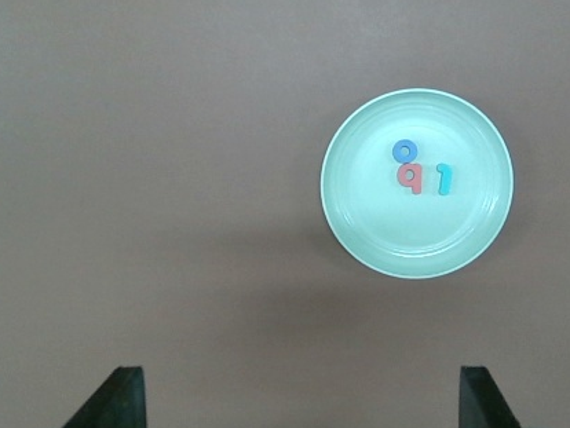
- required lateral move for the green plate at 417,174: right
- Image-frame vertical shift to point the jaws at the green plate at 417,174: up
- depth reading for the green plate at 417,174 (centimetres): 56.2
